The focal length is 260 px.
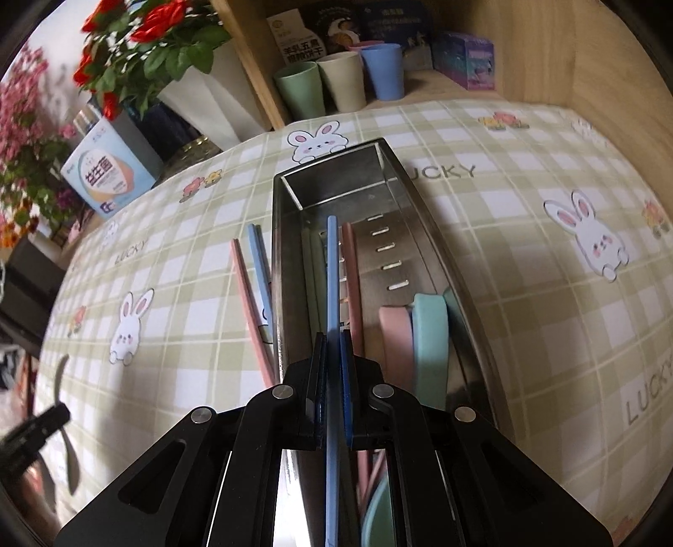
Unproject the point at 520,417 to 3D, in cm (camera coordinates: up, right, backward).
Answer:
(-7.5, 10.4, -10.0)

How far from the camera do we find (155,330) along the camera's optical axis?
0.678 ft

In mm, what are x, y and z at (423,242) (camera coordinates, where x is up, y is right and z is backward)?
(22, 54, -147)

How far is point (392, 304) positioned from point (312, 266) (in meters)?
0.06

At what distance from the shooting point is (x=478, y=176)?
19.7 cm

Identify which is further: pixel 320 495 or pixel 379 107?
pixel 379 107

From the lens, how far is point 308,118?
36.5 cm

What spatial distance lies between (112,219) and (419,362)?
0.66 metres

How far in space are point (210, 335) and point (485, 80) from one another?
58.9 centimetres

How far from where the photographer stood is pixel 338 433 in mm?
103

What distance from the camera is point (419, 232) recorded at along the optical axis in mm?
150

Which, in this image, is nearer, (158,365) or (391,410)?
(391,410)

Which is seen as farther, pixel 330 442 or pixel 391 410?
pixel 330 442

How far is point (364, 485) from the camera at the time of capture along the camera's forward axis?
0.323 ft

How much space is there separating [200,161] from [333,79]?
31.6 cm

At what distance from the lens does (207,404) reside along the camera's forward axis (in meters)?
0.16

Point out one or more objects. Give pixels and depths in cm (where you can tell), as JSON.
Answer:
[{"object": "shelf wall", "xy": [589, 63]}, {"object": "steel utensil tray", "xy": [428, 235], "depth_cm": 12.7}, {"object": "blue chopstick", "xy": [261, 256], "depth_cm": 21.0}, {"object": "pink chopstick", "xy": [245, 289], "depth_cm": 19.6}, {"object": "green chopstick", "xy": [317, 267], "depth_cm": 18.6}]

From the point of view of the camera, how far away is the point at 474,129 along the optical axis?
0.24m
